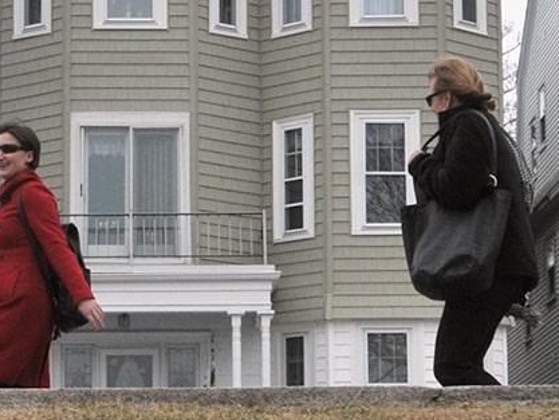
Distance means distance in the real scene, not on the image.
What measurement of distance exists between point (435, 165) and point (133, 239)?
20.2m

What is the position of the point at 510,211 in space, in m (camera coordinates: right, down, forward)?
(1.16, 0.01, 14.48)

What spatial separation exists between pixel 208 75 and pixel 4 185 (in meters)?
21.0

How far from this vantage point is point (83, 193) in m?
34.7

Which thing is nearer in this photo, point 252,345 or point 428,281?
point 428,281

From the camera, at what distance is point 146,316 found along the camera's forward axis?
34.7 metres

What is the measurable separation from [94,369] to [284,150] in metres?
3.61

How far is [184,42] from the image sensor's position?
3527 cm

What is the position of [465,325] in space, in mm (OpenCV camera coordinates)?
(957, 594, 14798)

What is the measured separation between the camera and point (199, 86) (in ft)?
116

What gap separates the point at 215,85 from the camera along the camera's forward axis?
35.5m

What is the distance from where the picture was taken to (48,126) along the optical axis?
115ft

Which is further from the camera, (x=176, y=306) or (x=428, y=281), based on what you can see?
(x=176, y=306)

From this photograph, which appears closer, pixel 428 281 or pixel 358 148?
pixel 428 281

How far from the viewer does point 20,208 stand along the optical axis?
1442 cm

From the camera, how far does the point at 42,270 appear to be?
47.3ft

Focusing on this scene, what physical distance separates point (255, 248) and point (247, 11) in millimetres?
3157

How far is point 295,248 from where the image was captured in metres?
35.1

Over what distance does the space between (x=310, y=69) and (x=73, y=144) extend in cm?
316

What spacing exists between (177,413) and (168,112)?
20520mm

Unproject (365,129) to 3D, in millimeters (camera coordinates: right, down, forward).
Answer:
(1055, -995, 35309)
